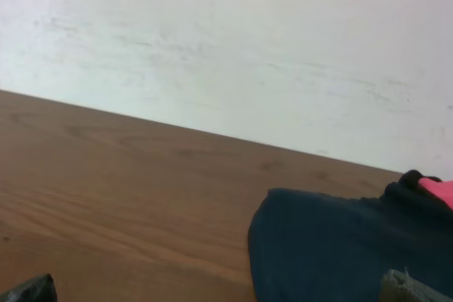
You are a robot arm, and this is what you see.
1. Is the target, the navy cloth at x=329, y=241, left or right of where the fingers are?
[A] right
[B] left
A
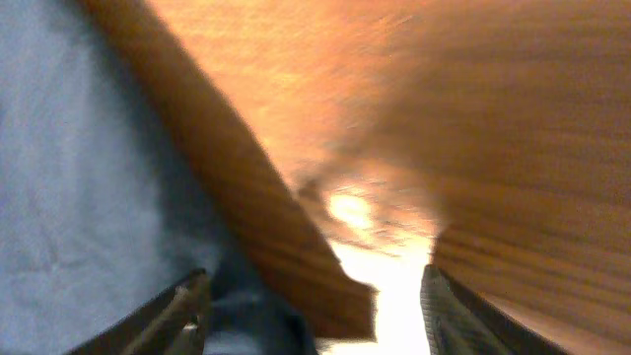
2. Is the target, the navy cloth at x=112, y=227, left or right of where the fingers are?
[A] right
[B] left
B
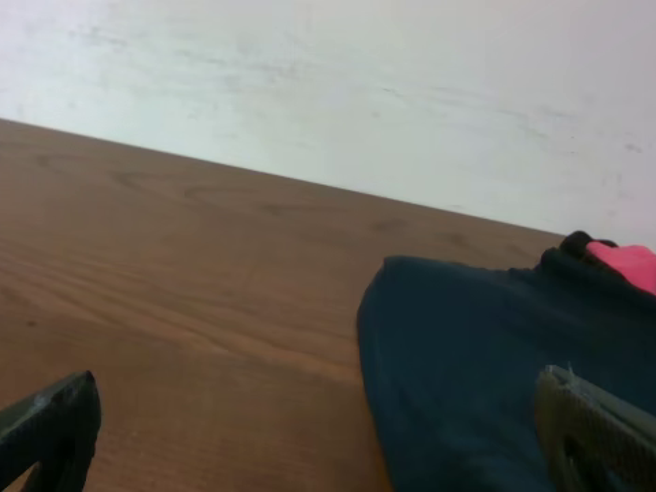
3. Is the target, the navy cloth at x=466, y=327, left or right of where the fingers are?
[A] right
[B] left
A
